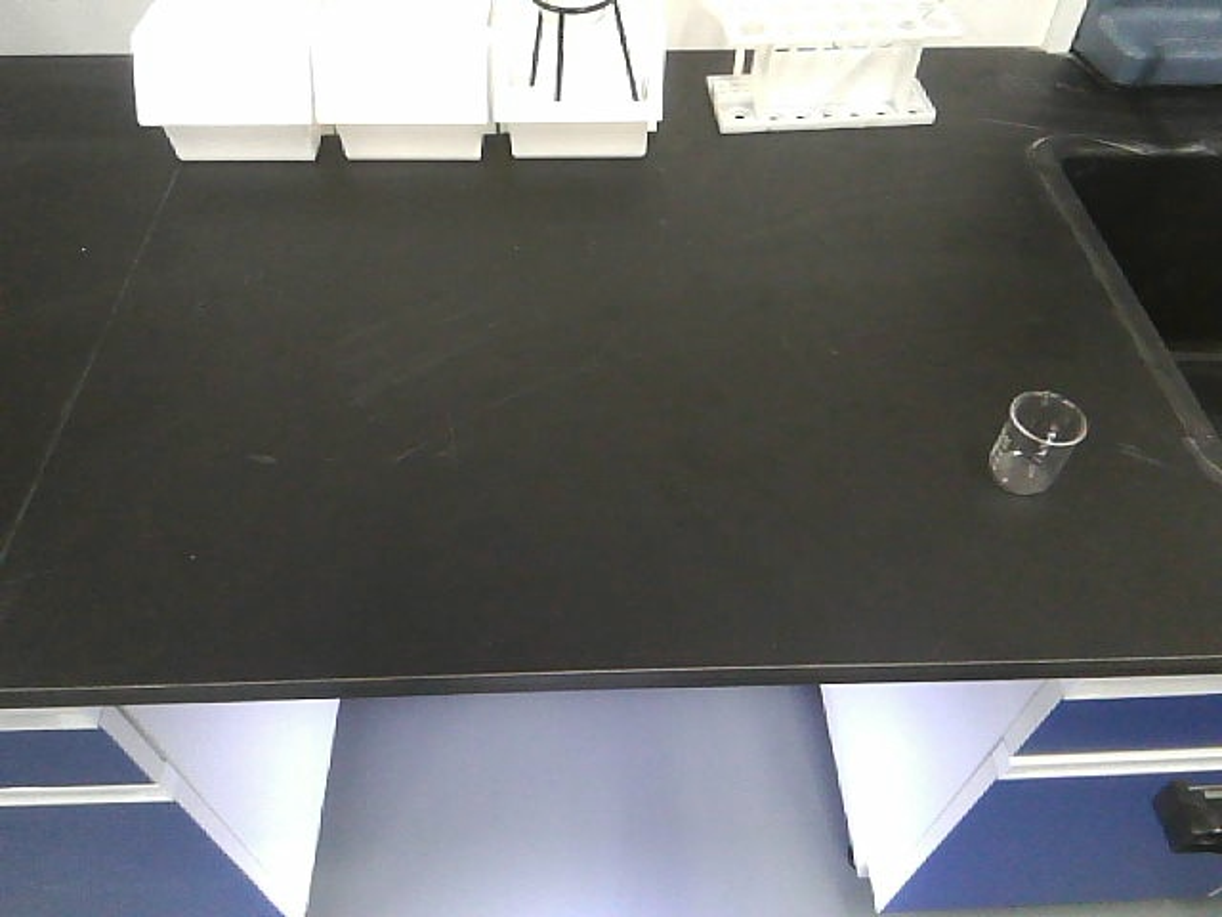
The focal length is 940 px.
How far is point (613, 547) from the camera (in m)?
0.623
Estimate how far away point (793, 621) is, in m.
0.586
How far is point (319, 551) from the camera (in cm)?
62.2
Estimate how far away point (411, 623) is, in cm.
58.4
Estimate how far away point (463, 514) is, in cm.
63.7
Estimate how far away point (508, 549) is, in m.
0.619
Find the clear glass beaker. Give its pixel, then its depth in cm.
(1028, 455), 66.2 cm
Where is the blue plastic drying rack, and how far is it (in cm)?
(1142, 42), 96.9 cm
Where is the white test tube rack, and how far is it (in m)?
(799, 63), 0.933 m
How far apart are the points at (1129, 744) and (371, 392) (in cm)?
65.2
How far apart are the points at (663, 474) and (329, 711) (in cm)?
73.9
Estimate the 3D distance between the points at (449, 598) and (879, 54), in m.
0.708
